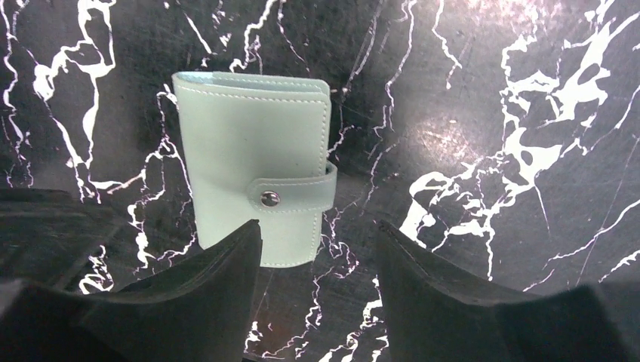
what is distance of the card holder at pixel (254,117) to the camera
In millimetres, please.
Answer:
148
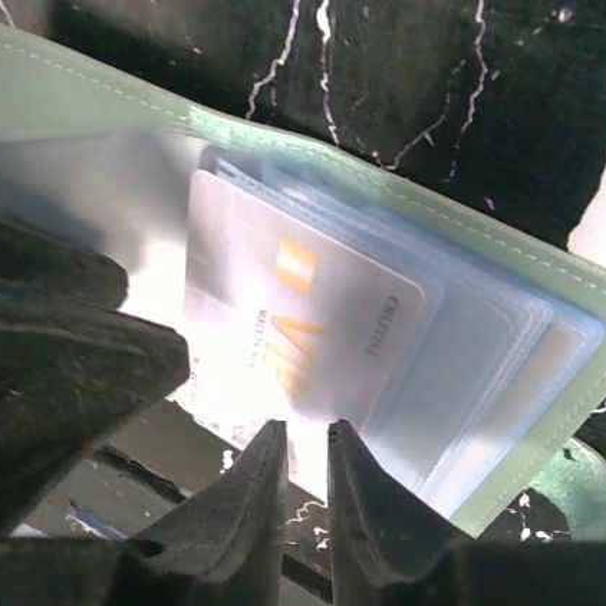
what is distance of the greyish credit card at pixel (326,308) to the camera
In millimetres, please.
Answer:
135
